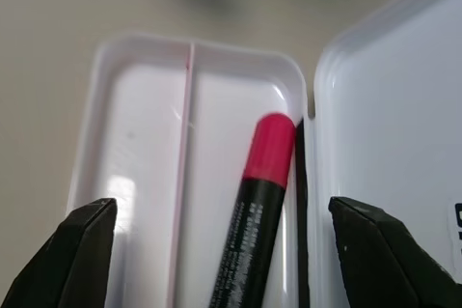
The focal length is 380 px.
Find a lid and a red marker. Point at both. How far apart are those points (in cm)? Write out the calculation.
Lid: pixel (412, 151), depth ≈ 12.7 cm
Red marker: pixel (254, 238), depth ≈ 13.6 cm
Difference across the image ≈ 6.0 cm
Depth difference = 13.6 - 12.7 = 0.9 cm
Distance = √(difference across the image² + depth difference²) = √(6.0² + 0.9²) = 6.1 cm
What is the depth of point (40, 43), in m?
0.169
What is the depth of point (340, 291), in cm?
13.7
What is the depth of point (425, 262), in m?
0.084
